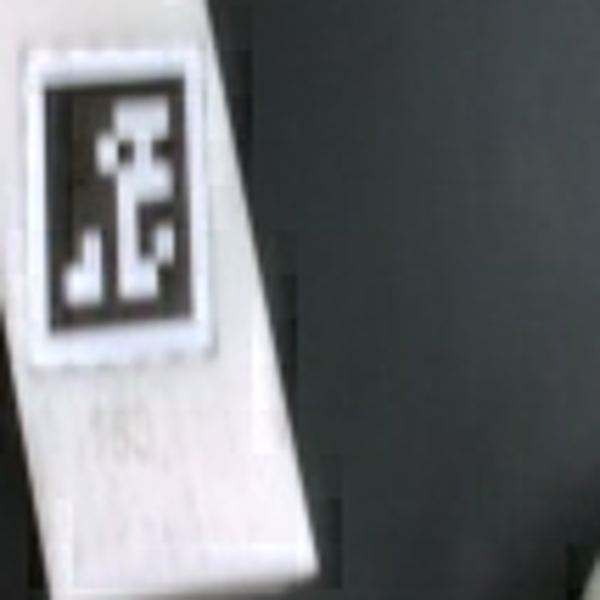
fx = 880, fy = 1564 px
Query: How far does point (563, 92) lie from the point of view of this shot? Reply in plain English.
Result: It's about 175mm away.
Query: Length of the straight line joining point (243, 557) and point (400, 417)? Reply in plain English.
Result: Close to 50mm.
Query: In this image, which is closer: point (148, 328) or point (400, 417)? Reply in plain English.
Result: It looks like point (148, 328) is nearer.
